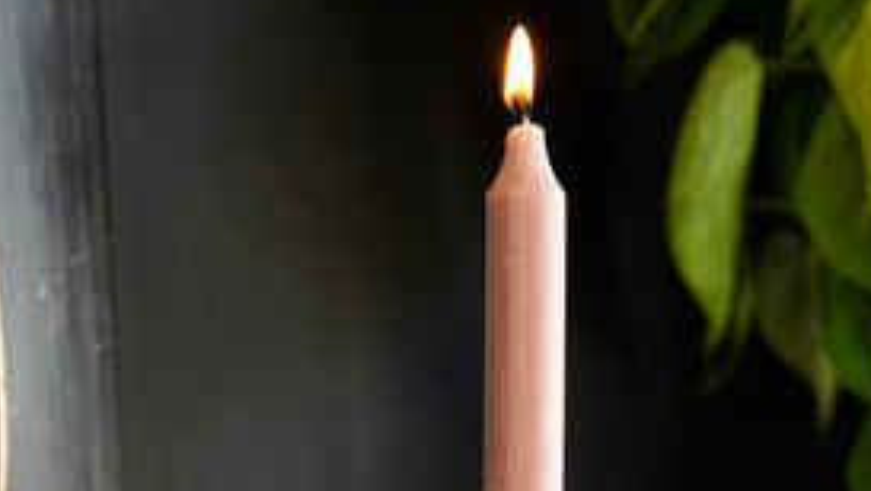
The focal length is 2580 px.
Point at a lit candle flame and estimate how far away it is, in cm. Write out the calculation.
Location: (521, 74)
Edges: (518, 116), (521, 27)
Size in pixels = sqrt((521 - 518)^2 + (116 - 27)^2) = 89 px
Actual size: about 2.3 cm
Depth = focal length * actual size / size in pixels = 2580 * 2.3 / 89 = 66.7 cm
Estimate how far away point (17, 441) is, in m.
0.80
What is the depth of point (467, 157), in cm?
111.6
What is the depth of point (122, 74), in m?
0.94
